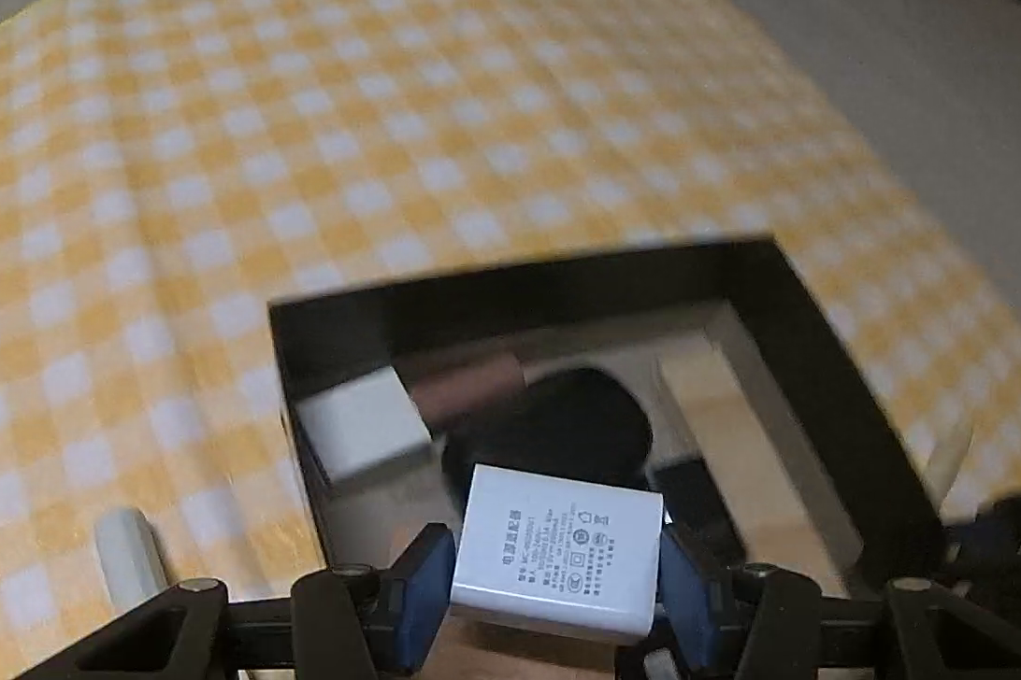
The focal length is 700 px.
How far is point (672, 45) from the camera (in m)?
0.457
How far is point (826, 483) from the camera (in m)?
0.262
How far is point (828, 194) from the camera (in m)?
0.414
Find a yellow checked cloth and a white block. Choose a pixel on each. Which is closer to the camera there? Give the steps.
Yellow checked cloth: pixel (62, 211), depth ≈ 25.4 cm
White block: pixel (560, 558), depth ≈ 13.2 cm
Compare the depths: 13.2 < 25.4
Closer to the camera: white block
